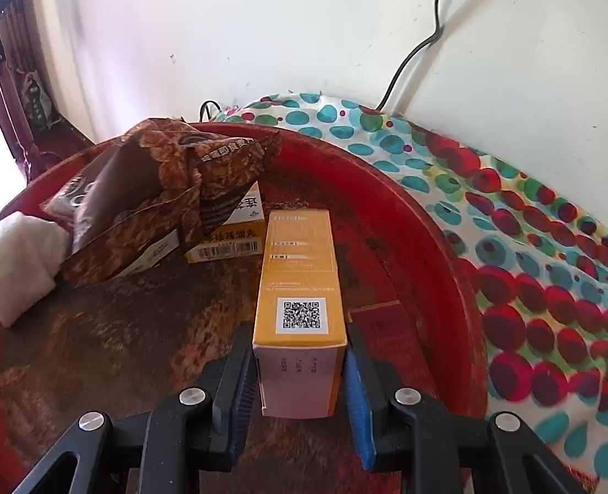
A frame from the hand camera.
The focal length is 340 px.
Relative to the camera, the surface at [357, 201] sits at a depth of 9.0 inches.
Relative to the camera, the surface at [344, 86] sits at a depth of 14.2 inches.
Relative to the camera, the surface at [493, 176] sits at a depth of 10.9 inches.
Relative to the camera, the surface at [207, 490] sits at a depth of 4.6 inches.
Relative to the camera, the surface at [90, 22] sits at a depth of 27.2 inches.
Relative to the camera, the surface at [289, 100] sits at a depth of 14.0 inches.
